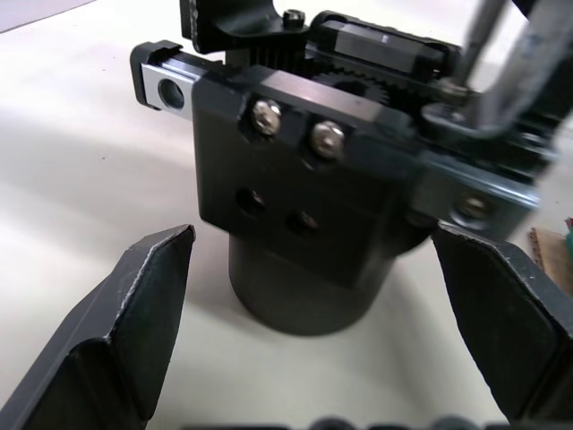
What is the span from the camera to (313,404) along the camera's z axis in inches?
3.34

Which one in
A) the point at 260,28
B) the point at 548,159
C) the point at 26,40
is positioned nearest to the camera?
the point at 548,159

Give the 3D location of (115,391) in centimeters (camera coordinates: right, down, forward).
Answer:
(-3.0, 3.1, 6.0)

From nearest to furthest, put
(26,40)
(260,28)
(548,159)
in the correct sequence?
(548,159)
(260,28)
(26,40)

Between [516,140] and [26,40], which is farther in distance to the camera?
[26,40]

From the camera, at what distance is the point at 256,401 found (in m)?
0.08

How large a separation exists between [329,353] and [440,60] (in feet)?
0.25

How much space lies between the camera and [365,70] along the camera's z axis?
0.08 m

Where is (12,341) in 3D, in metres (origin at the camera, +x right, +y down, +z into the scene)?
(-0.068, 0.032, 0.086)

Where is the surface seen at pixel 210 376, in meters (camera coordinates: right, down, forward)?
(-0.019, 0.041, 0.086)

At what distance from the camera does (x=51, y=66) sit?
0.638 feet

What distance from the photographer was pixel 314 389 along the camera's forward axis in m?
0.09

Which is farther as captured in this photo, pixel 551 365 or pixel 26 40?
pixel 26 40

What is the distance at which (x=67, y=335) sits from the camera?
57mm

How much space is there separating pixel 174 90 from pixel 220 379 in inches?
2.67

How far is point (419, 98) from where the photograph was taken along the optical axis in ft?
0.24

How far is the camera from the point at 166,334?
3.13 inches

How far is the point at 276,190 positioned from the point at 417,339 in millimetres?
70

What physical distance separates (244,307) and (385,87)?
0.07 meters

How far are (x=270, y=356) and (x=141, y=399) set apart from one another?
0.04 metres

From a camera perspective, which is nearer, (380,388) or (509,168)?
(509,168)

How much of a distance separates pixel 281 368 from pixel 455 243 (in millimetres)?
55

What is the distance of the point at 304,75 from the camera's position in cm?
8.0
